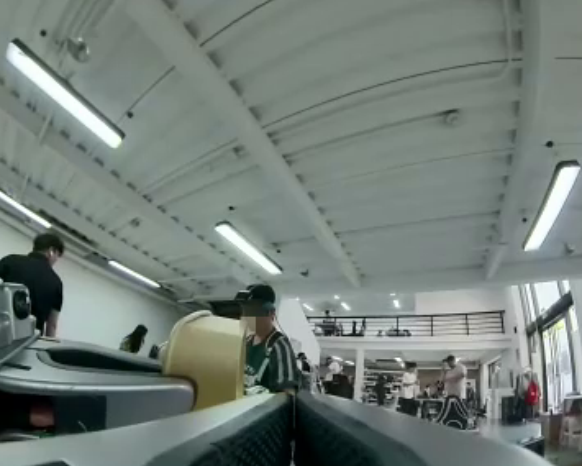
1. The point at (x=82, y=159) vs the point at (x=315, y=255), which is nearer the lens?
the point at (x=82, y=159)
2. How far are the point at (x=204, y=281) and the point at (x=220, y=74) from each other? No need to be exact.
about 4.0 m
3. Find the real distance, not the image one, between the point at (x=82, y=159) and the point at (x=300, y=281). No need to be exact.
about 3.7 m
